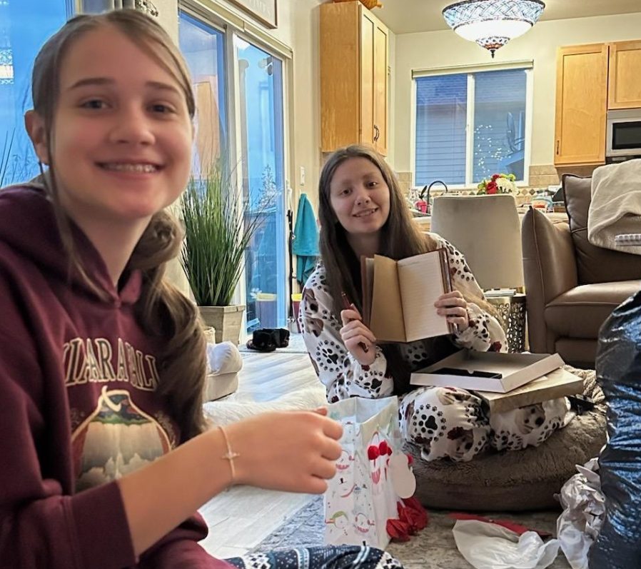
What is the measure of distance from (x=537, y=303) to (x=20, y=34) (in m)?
2.21

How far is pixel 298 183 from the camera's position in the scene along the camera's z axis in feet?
15.8

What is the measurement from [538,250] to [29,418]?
2453mm

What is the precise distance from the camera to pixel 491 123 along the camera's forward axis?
6.20m

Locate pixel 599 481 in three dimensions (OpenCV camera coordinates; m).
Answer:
(0.56, 0.40, 1.33)

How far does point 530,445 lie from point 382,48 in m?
4.54

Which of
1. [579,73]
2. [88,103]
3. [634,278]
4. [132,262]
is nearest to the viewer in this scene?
[88,103]

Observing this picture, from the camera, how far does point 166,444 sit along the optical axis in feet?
2.38

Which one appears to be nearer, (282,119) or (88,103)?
(88,103)

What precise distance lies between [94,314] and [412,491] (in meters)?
0.94

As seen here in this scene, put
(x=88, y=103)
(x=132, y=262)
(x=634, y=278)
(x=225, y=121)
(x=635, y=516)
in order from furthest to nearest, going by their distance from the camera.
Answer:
(x=225, y=121) → (x=634, y=278) → (x=635, y=516) → (x=132, y=262) → (x=88, y=103)

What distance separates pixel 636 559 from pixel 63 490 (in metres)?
0.87

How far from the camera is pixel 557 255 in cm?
275

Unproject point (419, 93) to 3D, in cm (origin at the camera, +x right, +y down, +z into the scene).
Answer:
(95, -184, 636)

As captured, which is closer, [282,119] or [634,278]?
[634,278]

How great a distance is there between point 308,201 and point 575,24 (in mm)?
3110

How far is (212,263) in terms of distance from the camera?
2.94 meters

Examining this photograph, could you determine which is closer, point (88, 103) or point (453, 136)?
point (88, 103)

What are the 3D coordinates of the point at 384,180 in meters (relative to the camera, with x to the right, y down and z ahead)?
(0.17, -0.27, 1.72)

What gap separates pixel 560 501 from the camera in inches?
58.0

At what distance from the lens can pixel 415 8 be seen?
5.50 m

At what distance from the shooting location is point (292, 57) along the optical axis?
4723mm

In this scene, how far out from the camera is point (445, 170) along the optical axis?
20.9 ft
